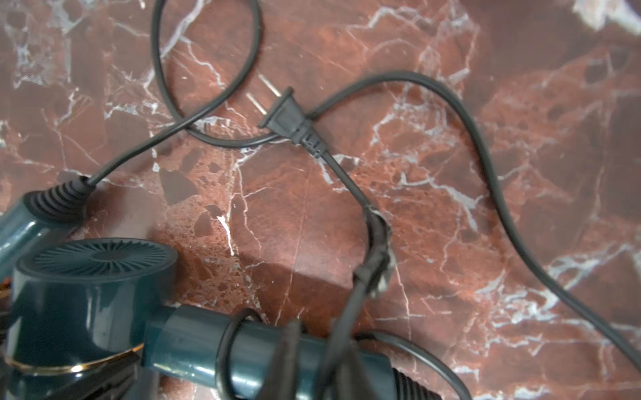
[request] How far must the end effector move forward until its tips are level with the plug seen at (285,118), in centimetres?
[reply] about 8.0 cm
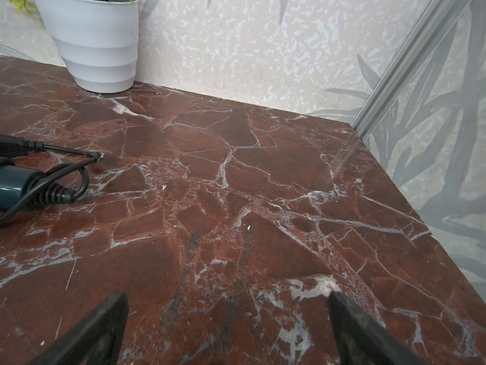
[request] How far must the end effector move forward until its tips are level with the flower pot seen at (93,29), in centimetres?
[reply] about 25.4 cm
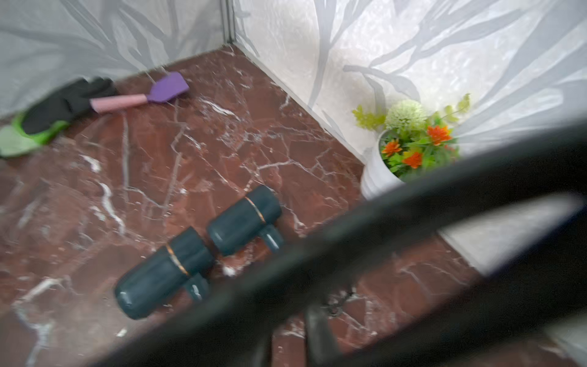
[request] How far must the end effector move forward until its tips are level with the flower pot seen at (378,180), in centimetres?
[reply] about 27.7 cm
